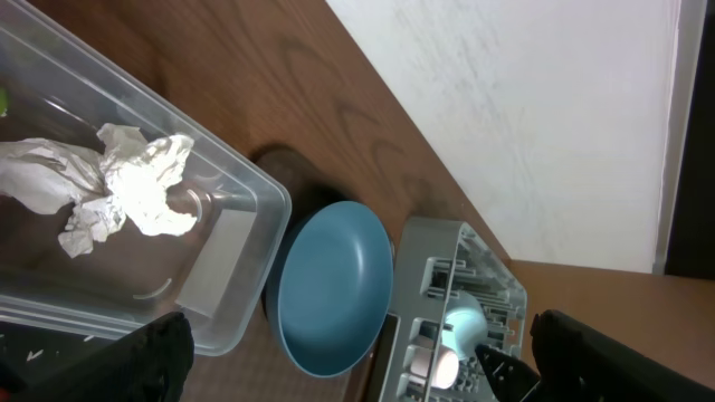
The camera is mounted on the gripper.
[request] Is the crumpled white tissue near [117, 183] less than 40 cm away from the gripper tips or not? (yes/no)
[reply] Yes
